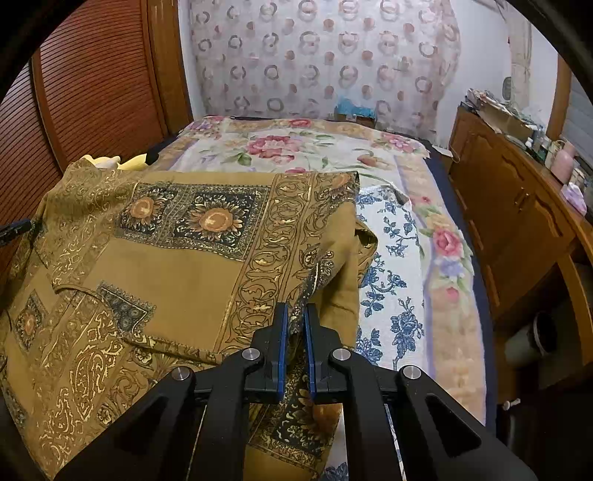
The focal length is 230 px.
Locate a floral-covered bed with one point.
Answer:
(450, 259)

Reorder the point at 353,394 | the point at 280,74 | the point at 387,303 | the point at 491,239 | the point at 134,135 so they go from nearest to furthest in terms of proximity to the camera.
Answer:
1. the point at 353,394
2. the point at 387,303
3. the point at 134,135
4. the point at 491,239
5. the point at 280,74

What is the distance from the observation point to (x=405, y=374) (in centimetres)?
6.7

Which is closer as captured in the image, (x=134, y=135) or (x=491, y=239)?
(x=134, y=135)

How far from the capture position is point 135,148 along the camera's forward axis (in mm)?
875

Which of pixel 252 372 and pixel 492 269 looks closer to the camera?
pixel 252 372

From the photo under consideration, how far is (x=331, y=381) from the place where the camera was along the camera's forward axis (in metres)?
0.07

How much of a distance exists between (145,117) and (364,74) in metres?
1.54

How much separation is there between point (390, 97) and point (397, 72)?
23.7 cm

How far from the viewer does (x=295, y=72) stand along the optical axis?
1.45m

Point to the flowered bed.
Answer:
[418,236]

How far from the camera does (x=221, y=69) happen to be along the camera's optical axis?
1489 millimetres

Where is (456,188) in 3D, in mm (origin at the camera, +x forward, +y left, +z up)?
(1463, -1254, 508)

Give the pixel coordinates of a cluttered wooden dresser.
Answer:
(519,207)

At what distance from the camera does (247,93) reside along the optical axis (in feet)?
5.42

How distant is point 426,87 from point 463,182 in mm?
804

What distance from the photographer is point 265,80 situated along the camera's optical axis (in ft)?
5.03

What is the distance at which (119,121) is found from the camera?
2.323 feet

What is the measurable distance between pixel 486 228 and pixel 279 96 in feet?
6.02

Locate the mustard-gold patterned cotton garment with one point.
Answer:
(178,266)

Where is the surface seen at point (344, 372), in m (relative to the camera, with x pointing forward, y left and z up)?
(0.075, -0.017, -0.043)
